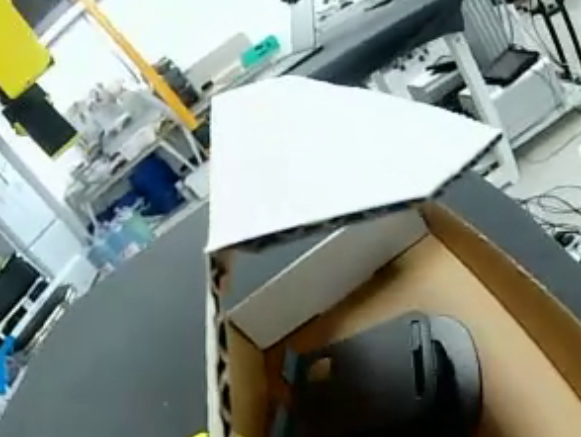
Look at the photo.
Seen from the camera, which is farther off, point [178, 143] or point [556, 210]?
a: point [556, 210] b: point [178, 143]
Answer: b: point [178, 143]
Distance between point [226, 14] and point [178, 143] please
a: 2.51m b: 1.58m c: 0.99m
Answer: b: 1.58m
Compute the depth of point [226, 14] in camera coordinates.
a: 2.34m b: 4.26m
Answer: b: 4.26m
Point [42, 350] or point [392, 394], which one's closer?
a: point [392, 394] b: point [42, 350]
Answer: a: point [392, 394]
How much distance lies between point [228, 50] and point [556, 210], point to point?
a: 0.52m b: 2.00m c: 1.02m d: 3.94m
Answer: d: 3.94m
